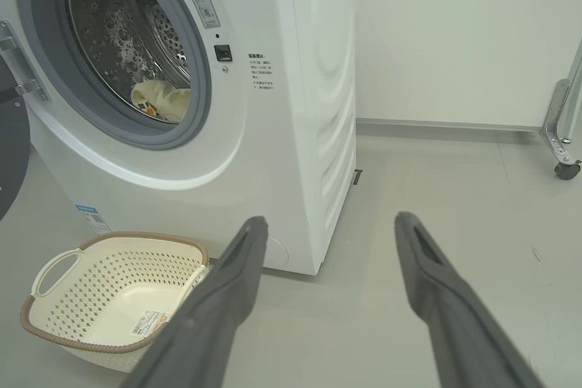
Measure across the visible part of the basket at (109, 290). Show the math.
Physical span ~ 23.8 cm
Endpoints: (64, 347), (154, 234)
Span in the image = sqrt((154 - 64)**2 + (347 - 234)**2) = 144 px
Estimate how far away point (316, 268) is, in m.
0.672
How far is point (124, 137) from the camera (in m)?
0.594
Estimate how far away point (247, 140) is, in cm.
50.4
